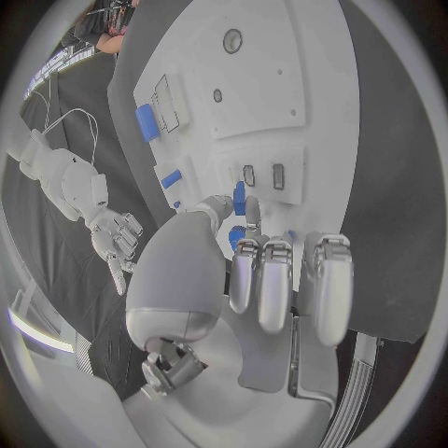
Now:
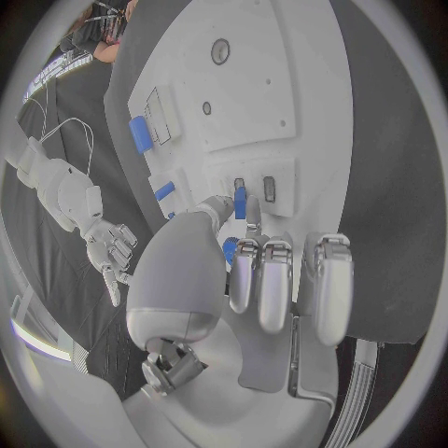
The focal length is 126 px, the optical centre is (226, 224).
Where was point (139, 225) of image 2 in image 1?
[142, 216]
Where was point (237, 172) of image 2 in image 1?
[246, 159]
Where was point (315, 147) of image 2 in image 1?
[323, 137]
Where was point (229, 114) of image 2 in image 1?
[239, 101]
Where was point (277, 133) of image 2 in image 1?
[288, 121]
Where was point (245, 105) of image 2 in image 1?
[256, 93]
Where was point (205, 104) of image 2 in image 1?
[216, 91]
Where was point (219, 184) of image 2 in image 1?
[228, 171]
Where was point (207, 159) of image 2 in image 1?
[216, 146]
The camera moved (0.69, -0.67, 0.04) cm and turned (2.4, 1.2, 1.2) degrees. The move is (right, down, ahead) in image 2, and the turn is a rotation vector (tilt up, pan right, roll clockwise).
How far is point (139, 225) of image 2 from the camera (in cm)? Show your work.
In image 1: (142, 216)
Lens distortion: too large to triangulate
Depth ≈ 100.2 cm
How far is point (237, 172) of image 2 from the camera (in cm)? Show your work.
In image 1: (246, 159)
Lens distortion: too large to triangulate
Depth ≈ 14.1 cm
